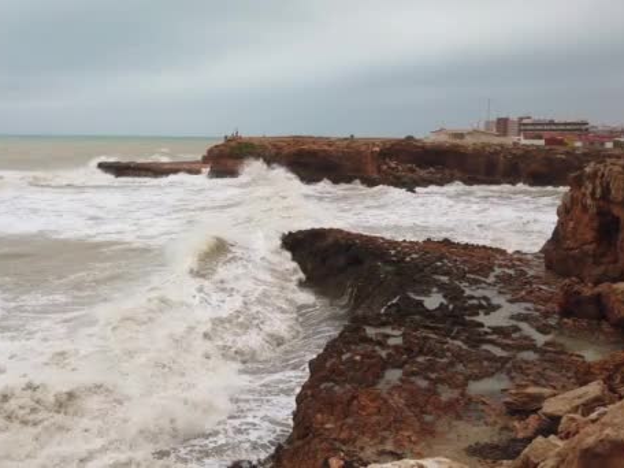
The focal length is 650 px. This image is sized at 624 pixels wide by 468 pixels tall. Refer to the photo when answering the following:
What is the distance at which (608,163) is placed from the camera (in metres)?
10.8

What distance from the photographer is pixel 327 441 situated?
17.0 ft

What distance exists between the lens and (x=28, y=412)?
6041 mm

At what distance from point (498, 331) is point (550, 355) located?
2.80 feet

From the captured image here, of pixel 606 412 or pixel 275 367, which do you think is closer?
pixel 606 412

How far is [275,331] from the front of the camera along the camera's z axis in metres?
9.30

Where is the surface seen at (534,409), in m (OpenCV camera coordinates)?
(1.89, 1.50, 5.70)

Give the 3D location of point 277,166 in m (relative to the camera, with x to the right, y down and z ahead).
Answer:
(-1.83, -3.54, 34.08)

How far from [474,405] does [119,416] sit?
10.8 ft

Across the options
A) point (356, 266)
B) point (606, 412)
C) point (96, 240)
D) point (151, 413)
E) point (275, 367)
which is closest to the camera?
point (606, 412)

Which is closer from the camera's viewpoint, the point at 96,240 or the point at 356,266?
the point at 356,266

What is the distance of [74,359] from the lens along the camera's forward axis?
7.28m

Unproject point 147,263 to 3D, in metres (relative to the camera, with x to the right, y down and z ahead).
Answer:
(-3.30, 0.59, 12.86)

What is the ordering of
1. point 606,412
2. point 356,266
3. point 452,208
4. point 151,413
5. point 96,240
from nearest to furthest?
point 606,412 → point 151,413 → point 356,266 → point 96,240 → point 452,208

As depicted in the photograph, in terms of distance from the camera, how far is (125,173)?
3828 cm

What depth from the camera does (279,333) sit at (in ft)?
30.4

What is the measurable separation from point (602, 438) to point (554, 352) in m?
4.51

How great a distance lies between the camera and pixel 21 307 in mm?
9442

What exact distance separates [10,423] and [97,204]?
62.1 feet

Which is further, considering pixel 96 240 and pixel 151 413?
pixel 96 240

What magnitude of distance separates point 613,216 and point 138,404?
791cm

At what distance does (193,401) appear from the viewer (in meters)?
6.49

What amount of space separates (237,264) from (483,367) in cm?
686
